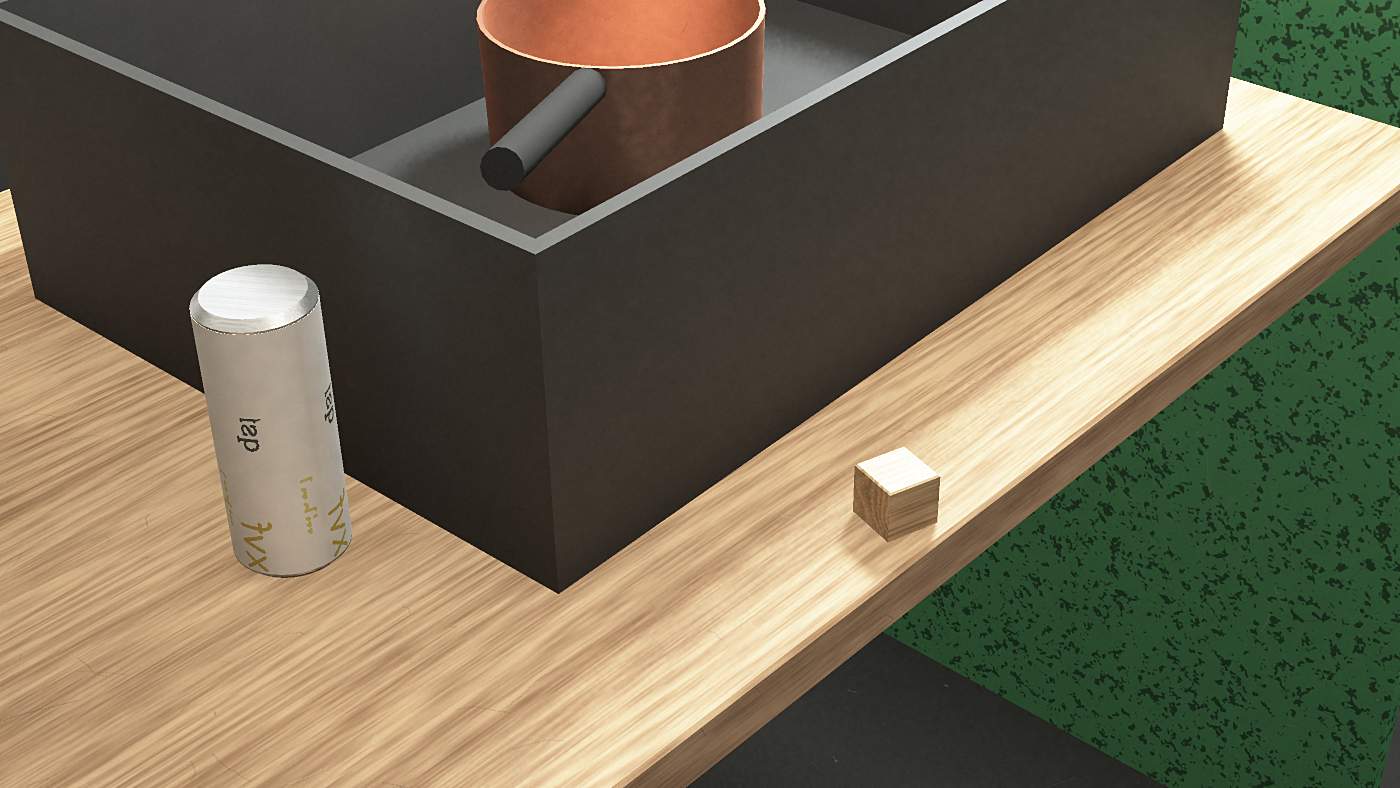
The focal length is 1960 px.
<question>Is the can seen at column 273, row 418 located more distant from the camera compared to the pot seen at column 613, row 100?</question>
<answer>No.</answer>
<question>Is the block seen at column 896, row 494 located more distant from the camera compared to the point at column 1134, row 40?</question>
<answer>No.</answer>
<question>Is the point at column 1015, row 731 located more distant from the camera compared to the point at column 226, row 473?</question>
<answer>Yes.</answer>
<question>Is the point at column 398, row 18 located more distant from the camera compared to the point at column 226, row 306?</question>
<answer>Yes.</answer>
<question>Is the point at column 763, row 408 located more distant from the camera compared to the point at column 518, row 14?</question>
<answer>No.</answer>
